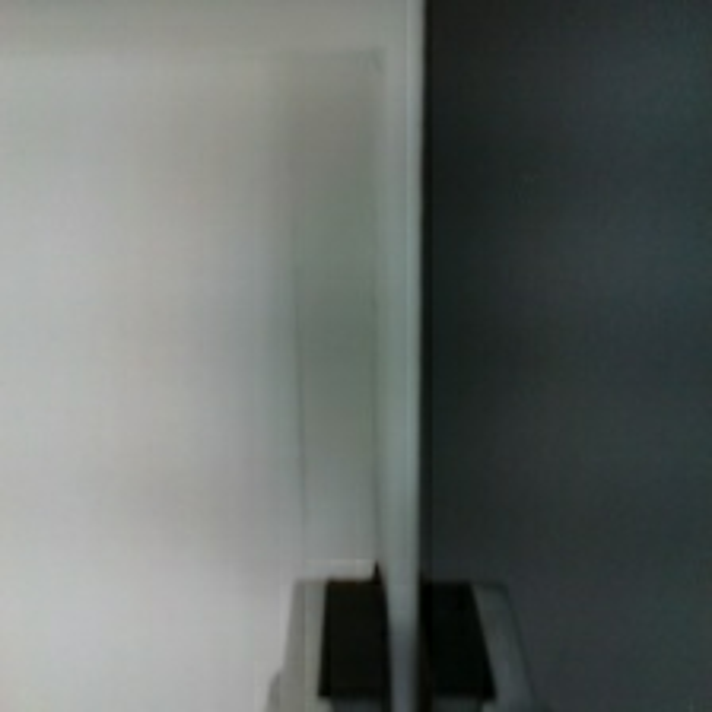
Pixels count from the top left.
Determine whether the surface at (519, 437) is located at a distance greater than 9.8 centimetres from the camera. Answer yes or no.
Yes

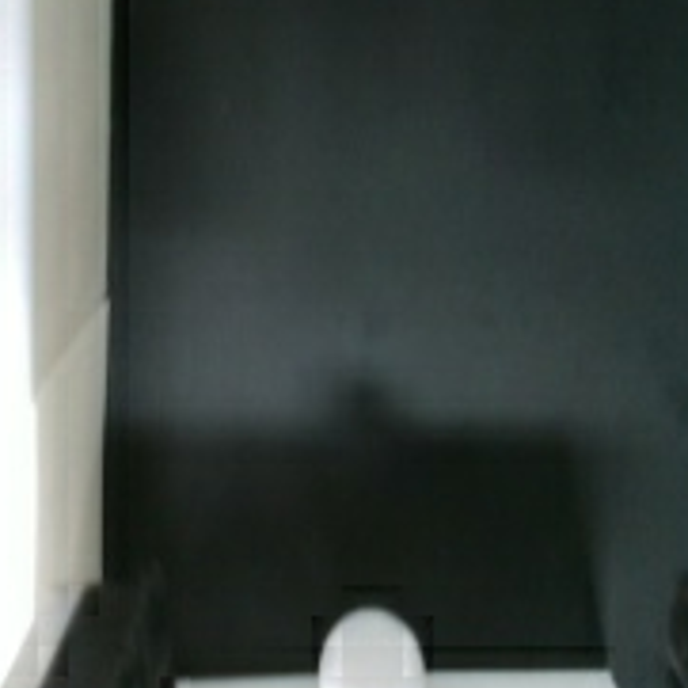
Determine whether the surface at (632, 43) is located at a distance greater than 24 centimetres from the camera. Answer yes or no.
No

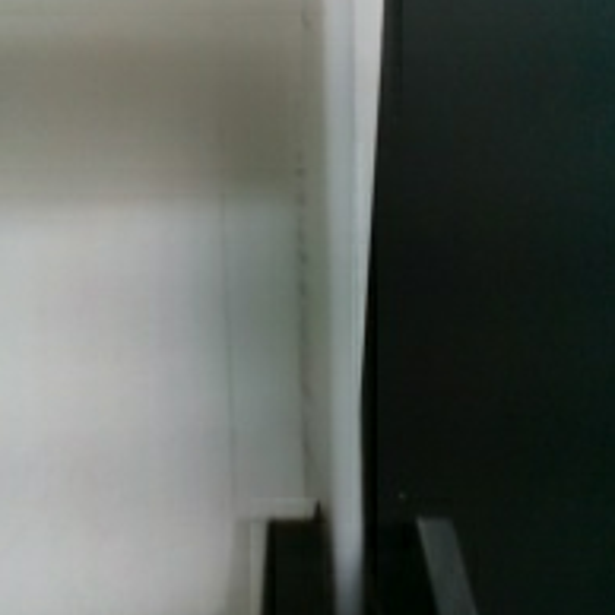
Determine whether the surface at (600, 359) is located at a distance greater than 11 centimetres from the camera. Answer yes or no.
Yes

